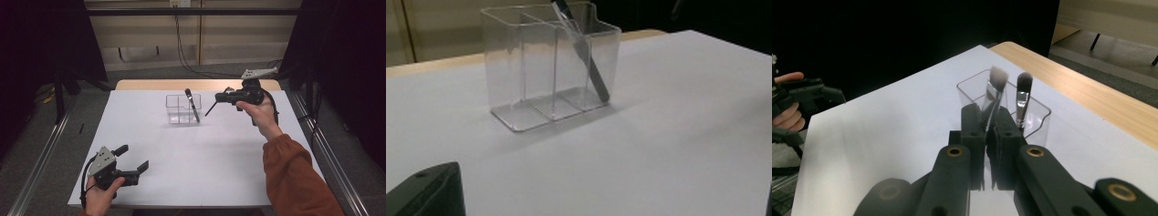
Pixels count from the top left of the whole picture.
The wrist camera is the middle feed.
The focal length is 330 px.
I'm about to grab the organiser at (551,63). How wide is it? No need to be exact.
approx. 13 centimeters
